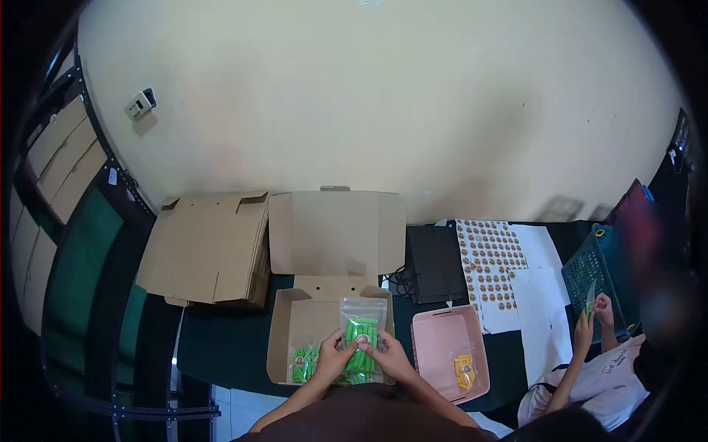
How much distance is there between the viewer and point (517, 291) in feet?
2.372

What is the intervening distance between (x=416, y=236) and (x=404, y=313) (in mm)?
319

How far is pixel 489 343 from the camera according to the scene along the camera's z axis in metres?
0.602

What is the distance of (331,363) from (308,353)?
26.2cm

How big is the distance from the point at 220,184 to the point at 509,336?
3.873ft

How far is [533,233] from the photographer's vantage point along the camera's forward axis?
0.926 metres

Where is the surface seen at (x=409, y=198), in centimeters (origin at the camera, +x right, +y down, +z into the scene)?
(18.9, -9.4, 80.8)

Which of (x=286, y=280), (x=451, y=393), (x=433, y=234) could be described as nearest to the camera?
(x=451, y=393)

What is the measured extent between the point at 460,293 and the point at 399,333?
0.261 m

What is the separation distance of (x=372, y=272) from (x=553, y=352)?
842 mm

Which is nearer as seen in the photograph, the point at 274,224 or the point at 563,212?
the point at 274,224

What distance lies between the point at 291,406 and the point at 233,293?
1.019 ft

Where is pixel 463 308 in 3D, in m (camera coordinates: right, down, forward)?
(0.368, 0.295, 0.689)

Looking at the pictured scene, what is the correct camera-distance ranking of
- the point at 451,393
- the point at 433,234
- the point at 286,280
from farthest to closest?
1. the point at 433,234
2. the point at 286,280
3. the point at 451,393

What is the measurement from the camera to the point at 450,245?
0.855m

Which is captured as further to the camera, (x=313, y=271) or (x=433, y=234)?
(x=433, y=234)

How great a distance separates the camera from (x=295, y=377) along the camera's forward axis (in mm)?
551

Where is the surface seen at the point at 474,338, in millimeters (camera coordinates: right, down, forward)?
(391, 383, 613)

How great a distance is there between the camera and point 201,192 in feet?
2.277

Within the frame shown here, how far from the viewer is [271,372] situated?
1.693ft

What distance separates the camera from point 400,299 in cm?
73.3

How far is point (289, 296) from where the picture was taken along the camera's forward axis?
27.28 inches
